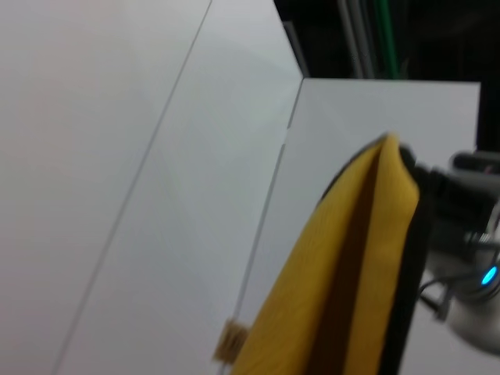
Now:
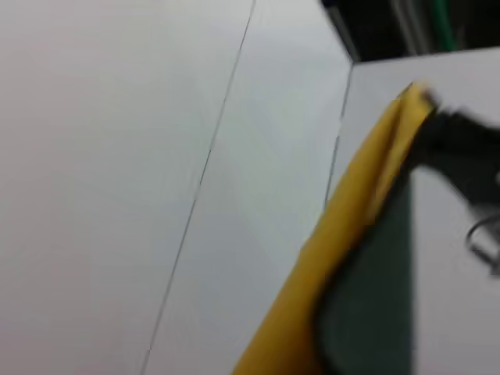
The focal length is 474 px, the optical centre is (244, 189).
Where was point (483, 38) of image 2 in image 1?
[424, 72]
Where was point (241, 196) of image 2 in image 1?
[177, 196]
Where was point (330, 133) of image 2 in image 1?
[274, 143]
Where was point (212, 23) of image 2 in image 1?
[166, 12]
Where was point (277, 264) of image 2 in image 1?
[208, 270]
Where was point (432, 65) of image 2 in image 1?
[378, 89]
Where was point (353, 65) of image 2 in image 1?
[303, 79]
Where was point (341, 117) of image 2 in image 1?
[287, 129]
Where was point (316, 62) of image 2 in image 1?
[269, 70]
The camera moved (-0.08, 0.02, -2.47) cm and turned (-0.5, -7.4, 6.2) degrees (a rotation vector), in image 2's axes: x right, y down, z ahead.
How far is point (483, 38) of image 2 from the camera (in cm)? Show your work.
Same point in image 1: (424, 72)
Lens distortion: small
Corrected for the turn = (424, 72) rotated by (0.5, 7.4, -6.2) degrees = (483, 37)
Parallax in y = 37 - 38 = -1 px, too small to triangulate
Estimated depth ≈ 333.8 cm
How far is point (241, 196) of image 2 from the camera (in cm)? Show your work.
Same point in image 1: (177, 196)
Lens distortion: small
Corrected for the turn = (177, 196) rotated by (0.5, 7.4, -6.2) degrees = (239, 196)
Parallax in x = 239 - 241 = -2 px, too small to triangulate
Estimated depth ≈ 77.7 cm
